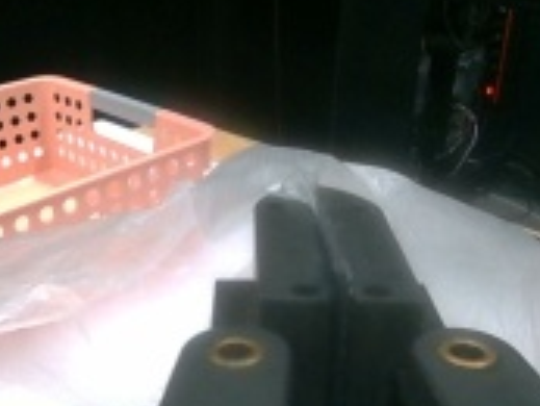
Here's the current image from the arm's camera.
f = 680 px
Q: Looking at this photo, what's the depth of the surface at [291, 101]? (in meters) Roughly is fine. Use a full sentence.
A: Looking through the camera, the surface at [291, 101] is about 1.5m away.
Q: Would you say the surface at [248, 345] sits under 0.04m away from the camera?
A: No
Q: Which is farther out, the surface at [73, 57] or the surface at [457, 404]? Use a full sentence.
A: Depth comparison of the surface at [73, 57] and the surface at [457, 404]: the farther is the surface at [73, 57].
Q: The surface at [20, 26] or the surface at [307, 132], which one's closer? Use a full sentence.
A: Of the two, the surface at [307, 132] and the surface at [20, 26], the one nearest the camera is the surface at [20, 26].
